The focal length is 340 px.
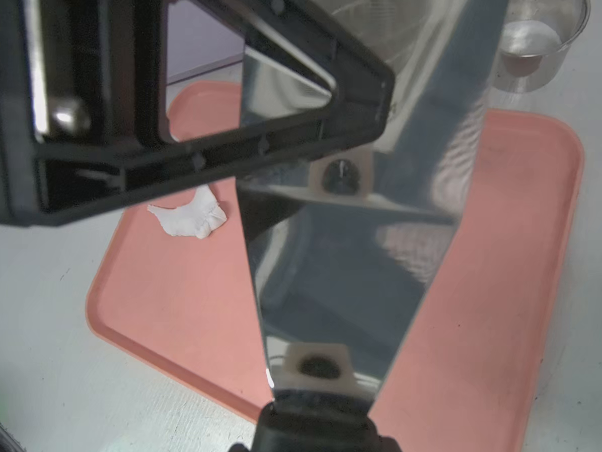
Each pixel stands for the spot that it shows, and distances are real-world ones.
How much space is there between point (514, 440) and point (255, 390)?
6.60 inches

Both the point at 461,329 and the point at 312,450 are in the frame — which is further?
the point at 461,329

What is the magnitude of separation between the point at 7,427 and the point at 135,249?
20.6 cm

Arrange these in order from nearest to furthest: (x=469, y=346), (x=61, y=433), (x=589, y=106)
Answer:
1. (x=469, y=346)
2. (x=589, y=106)
3. (x=61, y=433)

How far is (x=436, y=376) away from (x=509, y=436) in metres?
0.048

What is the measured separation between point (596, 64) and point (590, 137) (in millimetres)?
54

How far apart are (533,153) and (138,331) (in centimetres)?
33.9

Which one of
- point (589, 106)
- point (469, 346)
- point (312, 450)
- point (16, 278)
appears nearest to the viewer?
point (312, 450)

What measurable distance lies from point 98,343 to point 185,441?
12.5 cm

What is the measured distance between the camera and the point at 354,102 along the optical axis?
75 mm

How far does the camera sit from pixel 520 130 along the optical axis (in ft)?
0.833

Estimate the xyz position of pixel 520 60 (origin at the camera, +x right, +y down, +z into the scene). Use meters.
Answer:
(0.153, -0.107, 0.256)

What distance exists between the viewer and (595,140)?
24.3cm

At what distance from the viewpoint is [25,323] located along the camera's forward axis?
0.330 meters

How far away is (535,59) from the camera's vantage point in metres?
0.253

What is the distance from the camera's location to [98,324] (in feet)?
0.993

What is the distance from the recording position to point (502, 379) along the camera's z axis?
20.8 cm

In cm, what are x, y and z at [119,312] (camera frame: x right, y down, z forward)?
(-17.1, 7.7, 30.3)

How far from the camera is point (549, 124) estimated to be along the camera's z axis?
0.250 meters

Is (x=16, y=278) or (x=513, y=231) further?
(x=16, y=278)

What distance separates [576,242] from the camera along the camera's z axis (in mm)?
226

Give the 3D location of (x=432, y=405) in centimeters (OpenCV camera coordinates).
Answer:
(8.3, 10.7, 21.1)

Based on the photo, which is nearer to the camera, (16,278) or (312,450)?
(312,450)
